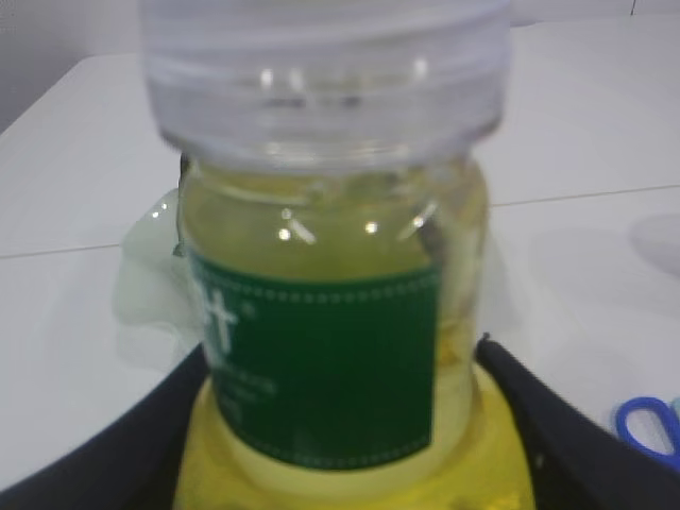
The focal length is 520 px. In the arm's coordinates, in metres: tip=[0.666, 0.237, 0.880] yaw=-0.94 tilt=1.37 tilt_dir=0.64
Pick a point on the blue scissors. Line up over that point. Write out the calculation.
Blue scissors: at (669, 414)
Where the gripper would land: below the image
Error right in the image ≈ 0.150 m
Error up in the image ≈ 0.081 m
Image right, in the arm's axes = (cos(yaw), sin(yaw)) = (cos(-0.94), sin(-0.94)) = (0.590, -0.808)
Image up, in the arm's axes = (-sin(yaw), cos(yaw)) = (0.808, 0.590)
Move = error right × image right + error up × image up = 0.150 × (0.590, -0.808) + 0.081 × (0.808, 0.590) = (0.154, -0.073) m
Target = tip + move = (0.666, 0.237) + (0.154, -0.073) = (0.820, 0.164) m
Distance to move = √(0.154² + (-0.073)²) = 0.170 m
Lined up to begin with (within 0.02 m)? 0.170 ≥ 0.02, so no
